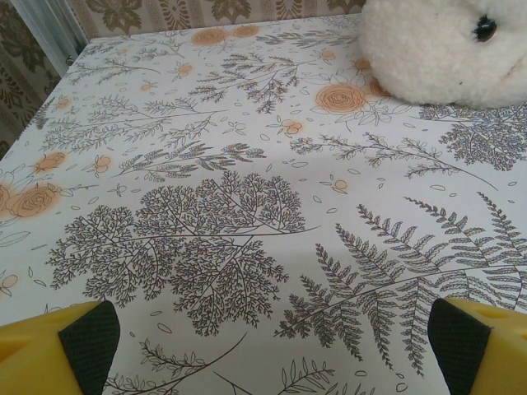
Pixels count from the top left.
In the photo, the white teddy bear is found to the right of the gripper.
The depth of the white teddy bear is 0.201 metres.
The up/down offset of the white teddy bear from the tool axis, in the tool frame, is 0.068 metres up.
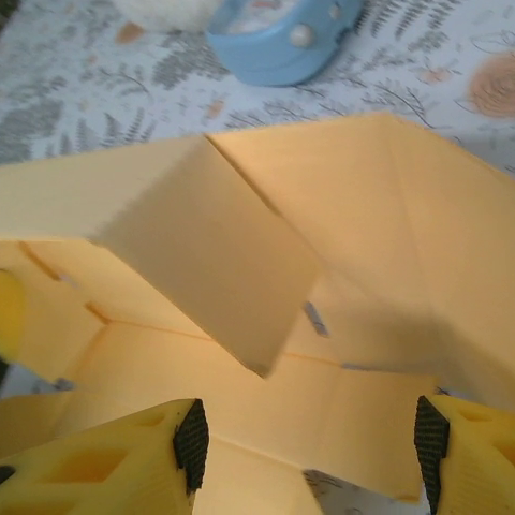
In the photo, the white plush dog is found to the left of the gripper.
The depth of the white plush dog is 0.336 metres.
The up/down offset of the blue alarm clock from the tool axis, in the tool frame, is 0.083 metres up.
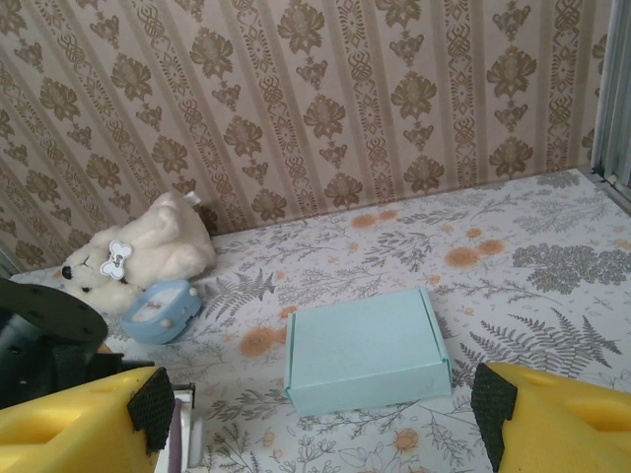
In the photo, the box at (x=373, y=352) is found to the right of the gripper.
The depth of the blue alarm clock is 0.485 metres.
